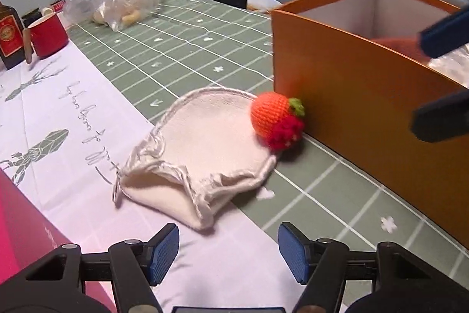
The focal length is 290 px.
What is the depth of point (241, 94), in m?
0.304
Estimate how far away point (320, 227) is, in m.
0.205
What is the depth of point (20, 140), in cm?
34.4
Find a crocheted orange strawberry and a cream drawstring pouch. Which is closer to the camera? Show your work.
Crocheted orange strawberry: at (276, 125), depth ≈ 23.9 cm
Cream drawstring pouch: at (204, 150), depth ≈ 26.9 cm
Comparison: 23.9 < 26.9
Answer: crocheted orange strawberry
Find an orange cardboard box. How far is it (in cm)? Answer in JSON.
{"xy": [362, 89], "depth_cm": 18.8}
